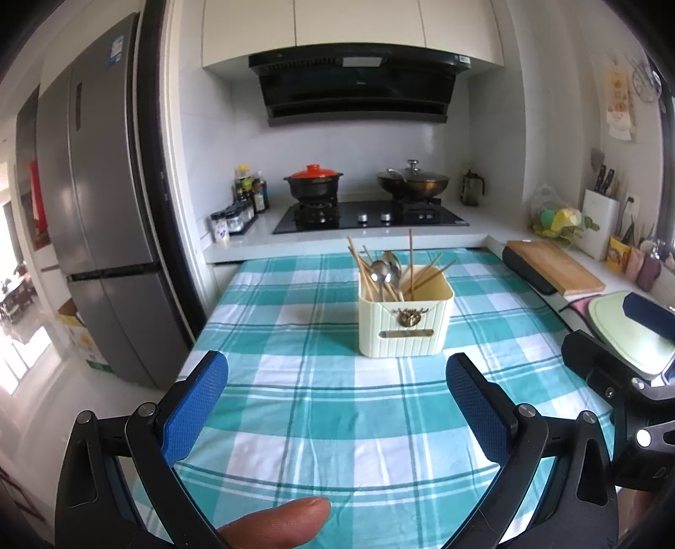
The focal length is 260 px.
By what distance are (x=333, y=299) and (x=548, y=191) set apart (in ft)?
3.241

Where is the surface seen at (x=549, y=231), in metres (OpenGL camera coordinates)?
(0.826, 0.185, -0.742)

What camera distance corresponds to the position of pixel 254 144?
3.890 ft

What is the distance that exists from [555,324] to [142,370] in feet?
5.921

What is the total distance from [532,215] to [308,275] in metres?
0.935

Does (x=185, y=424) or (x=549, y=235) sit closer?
(x=185, y=424)

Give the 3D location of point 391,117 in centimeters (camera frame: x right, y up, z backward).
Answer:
(27.3, 78.4, -106.8)

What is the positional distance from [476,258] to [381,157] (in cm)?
76.1

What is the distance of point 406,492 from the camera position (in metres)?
0.238

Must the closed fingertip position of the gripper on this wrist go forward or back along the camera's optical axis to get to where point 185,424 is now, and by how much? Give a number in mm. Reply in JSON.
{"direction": "back", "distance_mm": 60}

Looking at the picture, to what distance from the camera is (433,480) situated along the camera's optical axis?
0.247 meters

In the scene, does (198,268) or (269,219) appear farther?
(269,219)

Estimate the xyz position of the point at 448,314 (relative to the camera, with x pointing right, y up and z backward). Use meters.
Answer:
(0.192, -0.059, -0.411)

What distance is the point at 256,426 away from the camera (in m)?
0.343

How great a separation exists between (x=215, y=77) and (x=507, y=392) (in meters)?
1.435

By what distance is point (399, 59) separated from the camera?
0.744m

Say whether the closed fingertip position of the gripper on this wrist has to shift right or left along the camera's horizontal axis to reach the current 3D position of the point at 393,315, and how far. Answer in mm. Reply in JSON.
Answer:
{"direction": "right", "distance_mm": 94}

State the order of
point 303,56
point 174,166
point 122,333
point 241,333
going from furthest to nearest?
point 122,333 → point 303,56 → point 174,166 → point 241,333

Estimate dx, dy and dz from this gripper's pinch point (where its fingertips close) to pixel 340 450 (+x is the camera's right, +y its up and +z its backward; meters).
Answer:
(0.008, -0.202, -0.176)

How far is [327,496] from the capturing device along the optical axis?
0.802ft

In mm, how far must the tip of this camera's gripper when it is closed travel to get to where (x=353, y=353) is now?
364

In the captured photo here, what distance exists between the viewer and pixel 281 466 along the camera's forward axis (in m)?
0.283

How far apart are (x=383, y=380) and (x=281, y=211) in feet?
3.307

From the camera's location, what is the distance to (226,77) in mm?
868

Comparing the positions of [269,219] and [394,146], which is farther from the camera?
[394,146]

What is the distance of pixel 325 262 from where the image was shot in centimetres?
81.7

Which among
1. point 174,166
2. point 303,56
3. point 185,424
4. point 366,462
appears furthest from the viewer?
point 303,56
